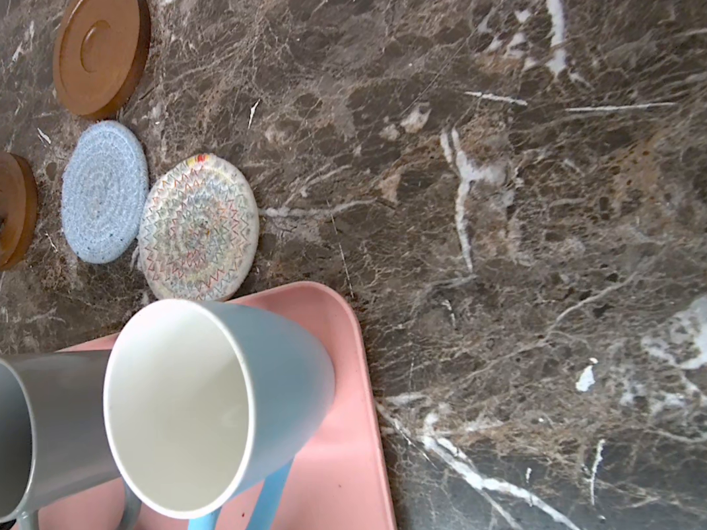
What distance is the spot at x=522, y=344 from the camera at? Tell me briefly.
The spot at x=522, y=344 sits about 22.8 centimeters away.
Now find how far the spot at x=178, y=412 is from the spot at x=657, y=330. Tell me briefly.
About 21.7 centimeters.
How do the spot at x=20, y=210 and the spot at x=178, y=412 compare, which is closer to the camera? Tell me briefly.
It's the spot at x=178, y=412.
Could you check which is nearer to the camera, the spot at x=706, y=268 or the spot at x=360, y=427? Tell me briefly.
The spot at x=706, y=268 is nearer.
Straight-line distance, the spot at x=688, y=138 to the spot at x=20, y=210? Tell me briefly.
It comes to 47.3 centimeters.
